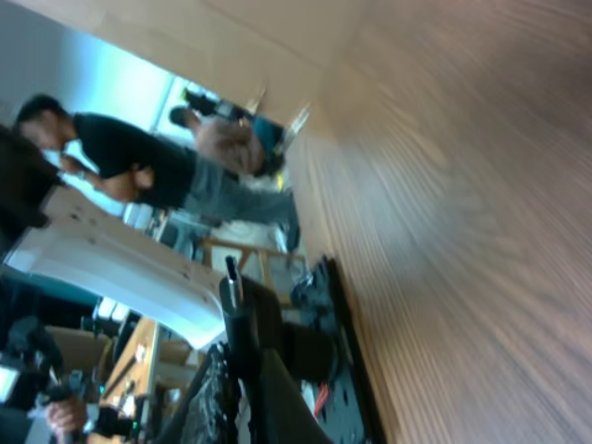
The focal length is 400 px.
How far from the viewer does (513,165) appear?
14.50 inches

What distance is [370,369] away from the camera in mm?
432

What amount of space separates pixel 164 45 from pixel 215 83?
0.401 ft

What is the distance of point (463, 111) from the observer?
0.447m

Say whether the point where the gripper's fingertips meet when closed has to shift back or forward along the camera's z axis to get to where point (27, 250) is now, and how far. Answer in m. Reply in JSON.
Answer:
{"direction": "forward", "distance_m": 0.175}

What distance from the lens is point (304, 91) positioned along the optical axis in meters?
0.850

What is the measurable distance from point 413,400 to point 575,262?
175 mm

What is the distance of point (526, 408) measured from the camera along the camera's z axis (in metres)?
0.291

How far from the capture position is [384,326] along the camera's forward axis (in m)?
0.436

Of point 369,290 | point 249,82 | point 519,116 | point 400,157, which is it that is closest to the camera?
point 519,116

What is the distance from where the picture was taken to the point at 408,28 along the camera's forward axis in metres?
0.608

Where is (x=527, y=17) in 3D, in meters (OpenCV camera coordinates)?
(0.226, -0.201, 0.414)

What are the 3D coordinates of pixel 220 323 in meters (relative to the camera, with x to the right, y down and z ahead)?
(-0.070, 0.094, 0.364)

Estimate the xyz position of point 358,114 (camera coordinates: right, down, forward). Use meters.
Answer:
(0.098, -0.173, 0.655)

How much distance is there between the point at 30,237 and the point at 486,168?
39.1cm

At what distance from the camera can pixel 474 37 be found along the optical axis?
0.471m

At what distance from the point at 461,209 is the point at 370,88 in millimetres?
319

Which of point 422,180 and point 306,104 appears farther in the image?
point 306,104

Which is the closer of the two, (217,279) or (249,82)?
(217,279)

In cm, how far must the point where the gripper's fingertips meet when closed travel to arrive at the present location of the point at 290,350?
34.4

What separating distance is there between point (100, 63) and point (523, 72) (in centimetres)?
325.1

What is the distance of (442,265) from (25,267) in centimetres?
36.0

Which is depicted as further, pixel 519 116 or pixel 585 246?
pixel 519 116

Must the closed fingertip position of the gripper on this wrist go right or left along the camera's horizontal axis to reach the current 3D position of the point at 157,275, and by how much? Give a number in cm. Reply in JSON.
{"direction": "left", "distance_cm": 10.6}

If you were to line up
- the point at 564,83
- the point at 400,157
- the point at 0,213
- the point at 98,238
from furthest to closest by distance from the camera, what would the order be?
1. the point at 400,157
2. the point at 564,83
3. the point at 98,238
4. the point at 0,213

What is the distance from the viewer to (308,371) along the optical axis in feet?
1.422

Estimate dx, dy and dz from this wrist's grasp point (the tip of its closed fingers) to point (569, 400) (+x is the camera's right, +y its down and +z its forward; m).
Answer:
(0.182, 0.079, 0.177)
